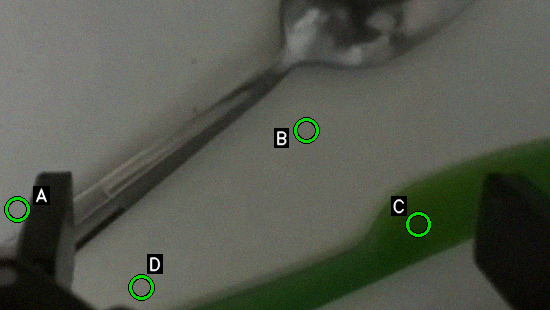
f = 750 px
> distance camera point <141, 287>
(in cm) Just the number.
22.4
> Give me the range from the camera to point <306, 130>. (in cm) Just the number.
20.2
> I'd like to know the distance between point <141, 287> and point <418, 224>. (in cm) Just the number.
8.1
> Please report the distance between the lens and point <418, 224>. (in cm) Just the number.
21.8
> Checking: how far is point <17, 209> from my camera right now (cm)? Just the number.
20.7
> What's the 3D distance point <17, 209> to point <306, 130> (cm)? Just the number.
8.4
